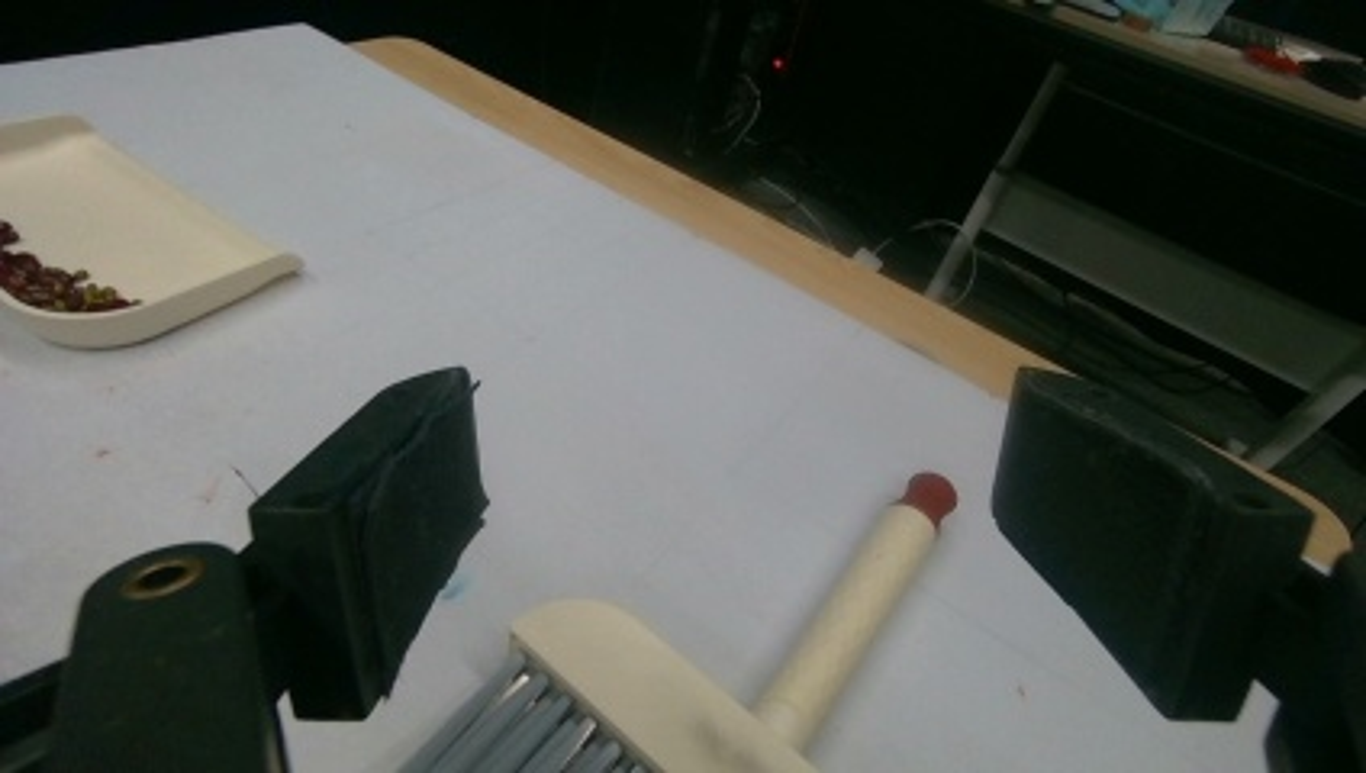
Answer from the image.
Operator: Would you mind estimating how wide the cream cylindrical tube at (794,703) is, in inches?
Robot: 0.7 in
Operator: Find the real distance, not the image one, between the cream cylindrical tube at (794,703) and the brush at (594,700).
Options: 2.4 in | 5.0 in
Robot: 2.4 in
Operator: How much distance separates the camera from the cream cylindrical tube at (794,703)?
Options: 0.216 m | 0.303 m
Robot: 0.216 m
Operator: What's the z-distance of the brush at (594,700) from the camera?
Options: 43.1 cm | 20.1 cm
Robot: 20.1 cm
